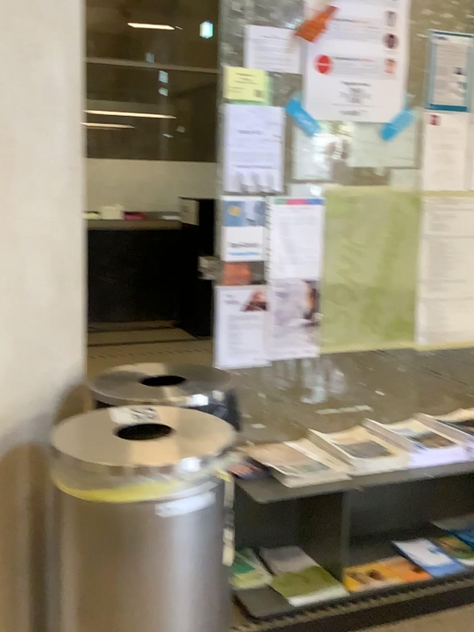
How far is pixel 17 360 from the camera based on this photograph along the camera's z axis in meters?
1.68

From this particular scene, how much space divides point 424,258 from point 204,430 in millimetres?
1674

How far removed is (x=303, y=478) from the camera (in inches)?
102

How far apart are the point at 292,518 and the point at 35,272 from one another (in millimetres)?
1646

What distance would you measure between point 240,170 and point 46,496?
1.33 meters

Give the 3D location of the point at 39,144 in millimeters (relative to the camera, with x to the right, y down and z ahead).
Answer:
(-444, -385, 1738)

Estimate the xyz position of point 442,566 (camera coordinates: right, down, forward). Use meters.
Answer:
(0.74, 0.90, 2.83)

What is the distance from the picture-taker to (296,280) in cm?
284

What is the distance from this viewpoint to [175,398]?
72.4 inches

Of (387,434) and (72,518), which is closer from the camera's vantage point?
(72,518)

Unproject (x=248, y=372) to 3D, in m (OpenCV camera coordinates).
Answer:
(0.04, 0.20, 2.84)

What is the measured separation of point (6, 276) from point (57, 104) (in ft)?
1.58

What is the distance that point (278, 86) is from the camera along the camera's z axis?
8.82ft

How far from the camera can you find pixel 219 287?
2.75m

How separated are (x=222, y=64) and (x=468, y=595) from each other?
6.60 feet

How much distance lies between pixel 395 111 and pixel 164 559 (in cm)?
200

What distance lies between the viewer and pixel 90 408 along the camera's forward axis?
1.79 metres

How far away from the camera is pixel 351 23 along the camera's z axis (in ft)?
8.90

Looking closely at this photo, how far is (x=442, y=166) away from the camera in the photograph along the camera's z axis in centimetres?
299
